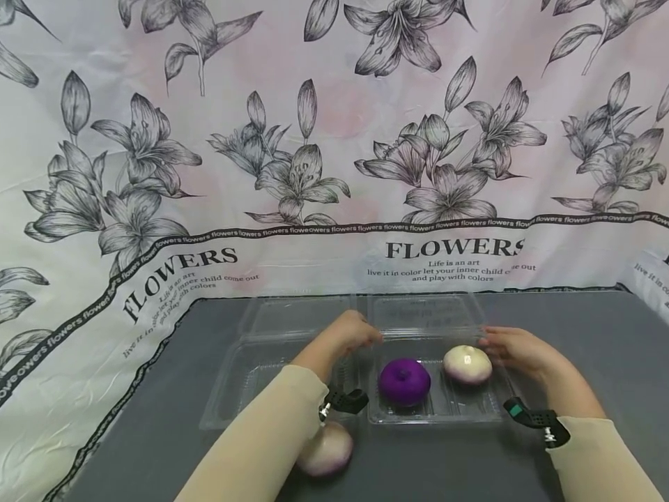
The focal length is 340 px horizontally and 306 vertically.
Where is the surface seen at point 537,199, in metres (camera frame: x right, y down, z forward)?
(0.399, -0.111, 0.625)

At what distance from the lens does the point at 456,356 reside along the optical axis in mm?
543

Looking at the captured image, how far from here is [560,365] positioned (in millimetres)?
437

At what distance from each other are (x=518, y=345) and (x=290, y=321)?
47.2cm

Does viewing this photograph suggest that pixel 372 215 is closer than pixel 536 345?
No

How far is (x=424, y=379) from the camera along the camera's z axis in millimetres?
519

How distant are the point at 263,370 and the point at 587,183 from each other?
736 mm

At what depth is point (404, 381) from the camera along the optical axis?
1.666 feet

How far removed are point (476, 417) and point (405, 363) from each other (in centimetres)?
14.0

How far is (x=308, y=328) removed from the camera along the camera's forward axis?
771mm

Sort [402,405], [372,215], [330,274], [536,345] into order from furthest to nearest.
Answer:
1. [330,274]
2. [372,215]
3. [402,405]
4. [536,345]

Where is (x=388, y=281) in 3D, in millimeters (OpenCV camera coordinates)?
(123, 77, 764)

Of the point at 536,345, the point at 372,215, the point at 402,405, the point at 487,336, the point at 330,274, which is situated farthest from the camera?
the point at 330,274

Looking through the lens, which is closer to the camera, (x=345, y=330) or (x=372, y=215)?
(x=345, y=330)

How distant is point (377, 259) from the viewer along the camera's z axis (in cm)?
73.9

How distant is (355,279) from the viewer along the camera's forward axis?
76.9cm

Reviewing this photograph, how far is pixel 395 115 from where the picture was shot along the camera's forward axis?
57.3 cm

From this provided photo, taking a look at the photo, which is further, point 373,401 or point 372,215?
point 372,215

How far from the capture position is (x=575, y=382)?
41.9cm

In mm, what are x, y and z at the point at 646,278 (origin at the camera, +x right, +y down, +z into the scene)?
(678, 67, 668)

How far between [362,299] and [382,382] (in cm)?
21.7

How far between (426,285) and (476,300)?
120mm

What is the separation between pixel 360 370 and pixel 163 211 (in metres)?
0.484
